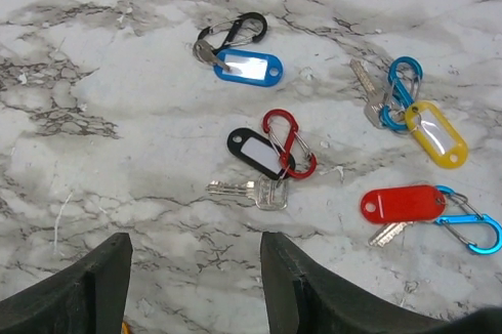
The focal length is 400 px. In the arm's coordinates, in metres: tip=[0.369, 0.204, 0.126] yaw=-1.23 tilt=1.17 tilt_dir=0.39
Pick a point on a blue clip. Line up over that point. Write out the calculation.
Blue clip: pixel (404, 96)
Spot straight below the gripper: (219, 267)
Gap right in the picture ≈ 0.123 m
Gap up in the picture ≈ 0.107 m
Picture right, in the arm's axes = (cos(yaw), sin(yaw)) = (cos(-1.23), sin(-1.23)) = (0.334, -0.942)
Picture up, in the arm's axes = (-sin(yaw), cos(yaw)) = (0.942, 0.334)
Move = gap right × picture right + gap up × picture up = 0.123 × (0.334, -0.942) + 0.107 × (0.942, 0.334) = (0.142, -0.080) m
Goal = tip + move = (0.369, 0.204) + (0.142, -0.080) = (0.511, 0.124) m
Distance to move = √(0.142² + (-0.080)²) = 0.163 m
Lined up to begin with (within 0.02 m)? 0.163 ≥ 0.02, so no
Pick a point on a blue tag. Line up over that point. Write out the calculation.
Blue tag: pixel (251, 68)
Spot straight below the gripper: (219, 267)
Gap right in the picture ≈ 0.025 m
Gap up in the picture ≈ 0.136 m
Picture right, in the arm's axes = (cos(yaw), sin(yaw)) = (cos(-1.23), sin(-1.23)) = (0.334, -0.942)
Picture up, in the arm's axes = (-sin(yaw), cos(yaw)) = (0.942, 0.334)
Move = gap right × picture right + gap up × picture up = 0.025 × (0.334, -0.942) + 0.136 × (0.942, 0.334) = (0.136, 0.022) m
Goal = tip + move = (0.369, 0.204) + (0.136, 0.022) = (0.505, 0.226) m
Distance to move = √(0.136² + 0.022²) = 0.138 m
Lined up to begin with (within 0.02 m)? 0.138 ≥ 0.02, so no
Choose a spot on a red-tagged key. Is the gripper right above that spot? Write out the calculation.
Red-tagged key: pixel (415, 203)
Spot straight below the gripper: (219, 267)
Gap right in the picture ≈ 0.121 m
Gap up in the picture ≈ 0.036 m
Picture right, in the arm's axes = (cos(yaw), sin(yaw)) = (cos(-1.23), sin(-1.23)) = (0.334, -0.942)
Picture up, in the arm's axes = (-sin(yaw), cos(yaw)) = (0.942, 0.334)
Move = gap right × picture right + gap up × picture up = 0.121 × (0.334, -0.942) + 0.036 × (0.942, 0.334) = (0.074, -0.102) m
Goal = tip + move = (0.369, 0.204) + (0.074, -0.102) = (0.443, 0.102) m
Distance to move = √(0.074² + (-0.102)²) = 0.126 m
Lined up (within 0.02 m)? 0.126 ≥ 0.02, so no
